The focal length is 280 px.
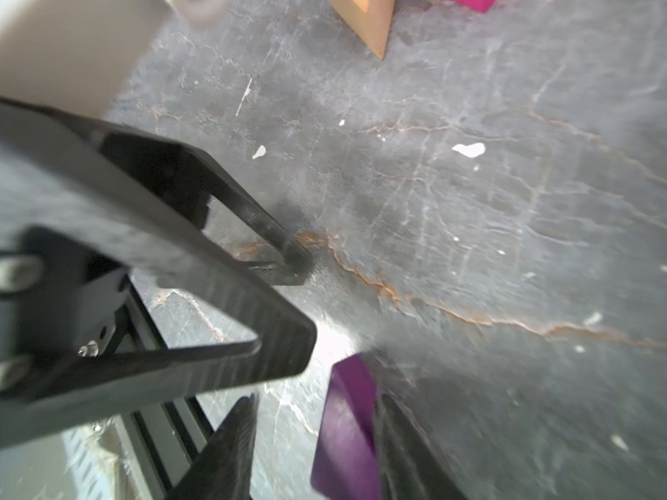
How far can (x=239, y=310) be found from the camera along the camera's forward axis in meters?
0.063

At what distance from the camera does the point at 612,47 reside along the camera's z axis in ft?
0.354

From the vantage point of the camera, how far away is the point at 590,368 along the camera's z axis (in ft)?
0.320

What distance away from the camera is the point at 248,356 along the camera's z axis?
0.068 metres

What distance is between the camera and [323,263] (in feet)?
0.469

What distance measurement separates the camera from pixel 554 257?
0.106m

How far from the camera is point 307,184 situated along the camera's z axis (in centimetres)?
15.4

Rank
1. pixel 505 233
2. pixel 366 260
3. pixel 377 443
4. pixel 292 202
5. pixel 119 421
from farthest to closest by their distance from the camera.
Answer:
pixel 119 421
pixel 292 202
pixel 366 260
pixel 505 233
pixel 377 443

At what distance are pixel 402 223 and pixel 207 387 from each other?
0.098 m

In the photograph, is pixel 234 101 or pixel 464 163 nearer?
pixel 464 163

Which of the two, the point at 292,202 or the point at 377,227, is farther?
the point at 292,202

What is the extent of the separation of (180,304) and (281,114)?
0.439ft

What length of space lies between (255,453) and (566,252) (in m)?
0.161

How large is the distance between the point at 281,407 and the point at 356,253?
0.082 meters

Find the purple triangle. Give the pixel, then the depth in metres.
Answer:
(349, 432), 0.096 metres

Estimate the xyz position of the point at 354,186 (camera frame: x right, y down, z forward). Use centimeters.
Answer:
(1.0, -3.0, 14.2)

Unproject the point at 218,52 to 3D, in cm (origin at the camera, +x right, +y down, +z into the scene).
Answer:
(-8.7, -13.9, 20.5)

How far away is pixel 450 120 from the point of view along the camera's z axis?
127 mm
